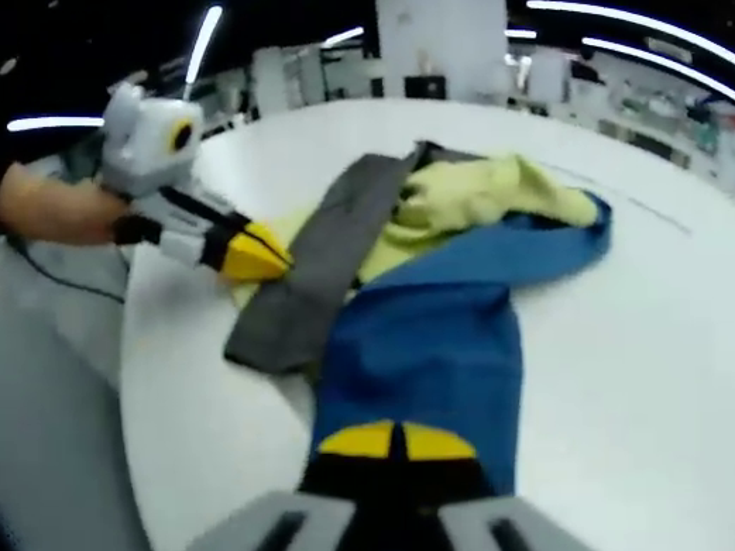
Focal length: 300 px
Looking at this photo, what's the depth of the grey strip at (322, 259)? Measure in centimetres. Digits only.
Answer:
20
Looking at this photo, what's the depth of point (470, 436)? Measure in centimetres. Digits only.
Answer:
10
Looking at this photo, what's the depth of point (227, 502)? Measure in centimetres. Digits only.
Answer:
9
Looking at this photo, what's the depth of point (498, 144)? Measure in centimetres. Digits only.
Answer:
46
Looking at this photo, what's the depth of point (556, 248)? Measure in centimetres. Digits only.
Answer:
18
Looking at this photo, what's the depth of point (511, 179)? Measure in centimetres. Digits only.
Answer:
20
